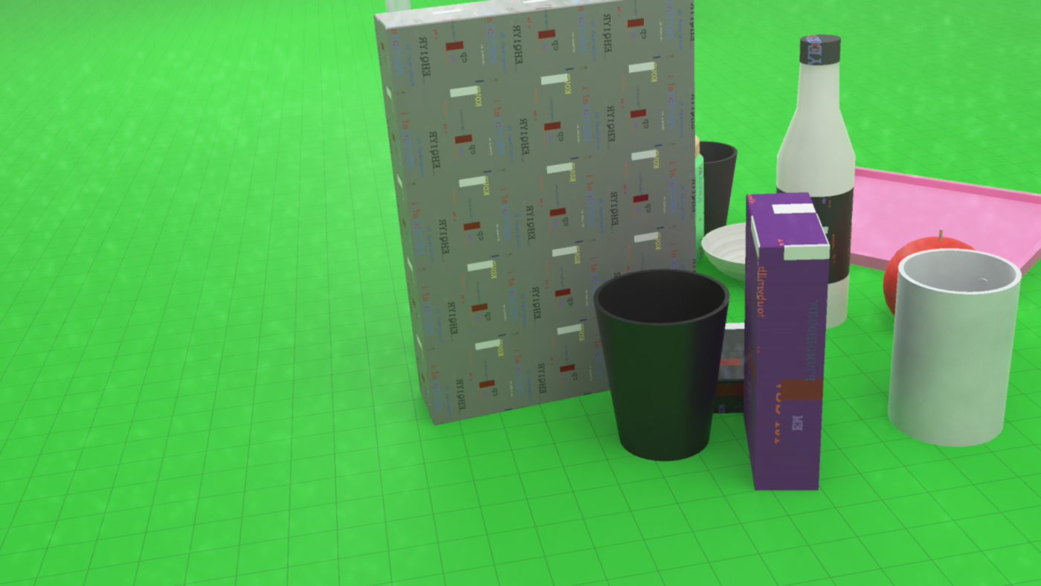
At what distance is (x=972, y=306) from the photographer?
696mm

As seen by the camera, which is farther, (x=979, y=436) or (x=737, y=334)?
(x=737, y=334)

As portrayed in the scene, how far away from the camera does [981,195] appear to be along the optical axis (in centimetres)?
115.1

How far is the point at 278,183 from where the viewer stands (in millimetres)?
1371

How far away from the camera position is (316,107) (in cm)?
170.8

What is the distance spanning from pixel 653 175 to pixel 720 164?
0.306m

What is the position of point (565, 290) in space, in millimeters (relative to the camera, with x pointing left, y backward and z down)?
(-32, -797, -2)

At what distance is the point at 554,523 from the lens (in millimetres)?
692

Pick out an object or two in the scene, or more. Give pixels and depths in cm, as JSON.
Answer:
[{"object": "mug", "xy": [952, 346], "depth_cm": 70.9}]

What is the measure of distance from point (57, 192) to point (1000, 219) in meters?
1.103

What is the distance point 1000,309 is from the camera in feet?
2.295

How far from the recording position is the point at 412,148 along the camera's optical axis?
2.384 feet

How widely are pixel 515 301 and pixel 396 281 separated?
0.296 metres

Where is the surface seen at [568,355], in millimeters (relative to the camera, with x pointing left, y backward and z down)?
(-35, -818, 46)

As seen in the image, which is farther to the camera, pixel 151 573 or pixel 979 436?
pixel 979 436

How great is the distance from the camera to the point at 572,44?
2.391 feet

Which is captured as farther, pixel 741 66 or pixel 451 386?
pixel 741 66

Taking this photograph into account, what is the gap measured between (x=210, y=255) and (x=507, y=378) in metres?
0.481
